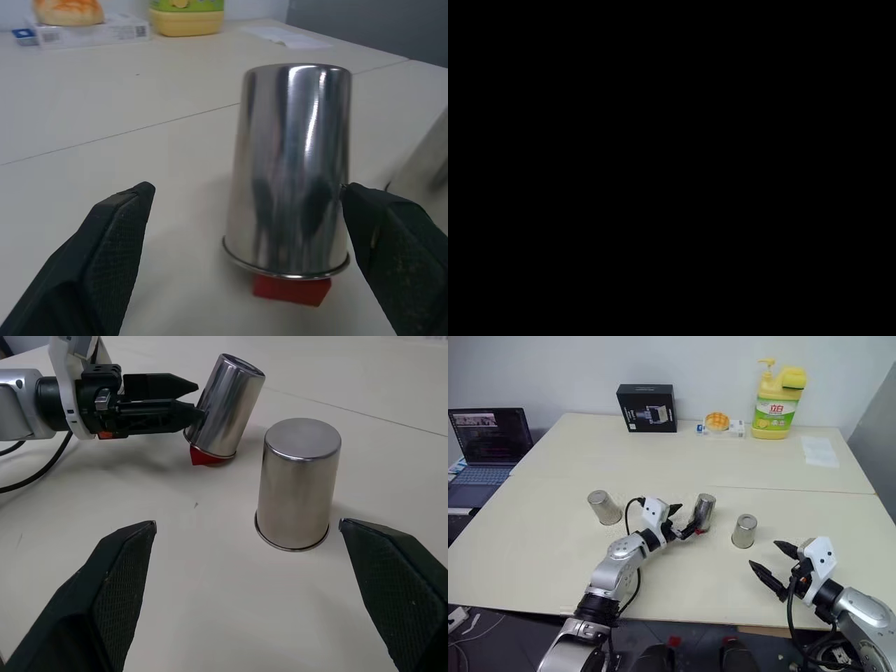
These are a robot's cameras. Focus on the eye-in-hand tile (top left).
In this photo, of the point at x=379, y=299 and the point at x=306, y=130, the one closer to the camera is the point at x=379, y=299.
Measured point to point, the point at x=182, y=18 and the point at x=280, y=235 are 50.3 centimetres apart.
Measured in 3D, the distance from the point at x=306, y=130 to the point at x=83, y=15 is 44.0 centimetres.
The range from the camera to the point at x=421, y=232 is 6.3 centimetres.
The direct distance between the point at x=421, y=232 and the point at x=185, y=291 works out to 9.8 centimetres.
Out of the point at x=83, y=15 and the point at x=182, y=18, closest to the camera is the point at x=83, y=15.
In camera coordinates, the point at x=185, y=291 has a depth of 12.6 centimetres.
